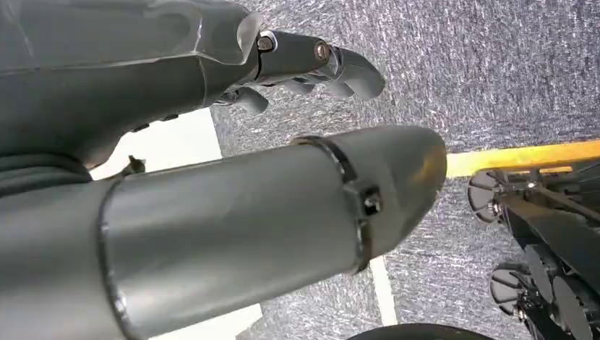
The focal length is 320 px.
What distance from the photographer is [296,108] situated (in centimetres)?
78.9

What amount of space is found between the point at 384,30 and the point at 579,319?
523 millimetres

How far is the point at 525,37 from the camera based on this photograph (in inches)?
17.74

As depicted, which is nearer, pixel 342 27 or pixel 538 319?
pixel 538 319

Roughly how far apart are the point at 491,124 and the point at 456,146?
0.066 meters

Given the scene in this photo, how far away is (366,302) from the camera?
2.628 feet

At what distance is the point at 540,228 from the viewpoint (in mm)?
313

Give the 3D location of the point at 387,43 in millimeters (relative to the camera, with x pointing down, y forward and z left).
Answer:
(-241, 595, -166)

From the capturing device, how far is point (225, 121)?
1.004 m

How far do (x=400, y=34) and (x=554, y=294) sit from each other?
0.472 m

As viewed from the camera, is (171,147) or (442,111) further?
(171,147)

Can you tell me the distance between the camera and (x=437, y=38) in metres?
0.532

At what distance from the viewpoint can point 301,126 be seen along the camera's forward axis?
78.9 cm

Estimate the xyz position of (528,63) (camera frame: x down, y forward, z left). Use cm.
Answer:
(-15.6, 45.4, -33.4)

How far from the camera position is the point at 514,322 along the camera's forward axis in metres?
0.563

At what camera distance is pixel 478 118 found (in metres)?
0.516

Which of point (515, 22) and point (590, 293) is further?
point (515, 22)

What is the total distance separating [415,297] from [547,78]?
1.608 ft

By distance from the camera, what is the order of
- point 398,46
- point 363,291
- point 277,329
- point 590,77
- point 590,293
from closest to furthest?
point 590,293 < point 590,77 < point 398,46 < point 363,291 < point 277,329

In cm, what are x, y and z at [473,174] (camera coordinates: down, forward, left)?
(0.8, 53.8, -29.8)

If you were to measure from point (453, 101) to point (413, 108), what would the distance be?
0.072 meters

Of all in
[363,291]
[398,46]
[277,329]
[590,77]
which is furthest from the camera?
[277,329]

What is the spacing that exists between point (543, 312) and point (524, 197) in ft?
0.604
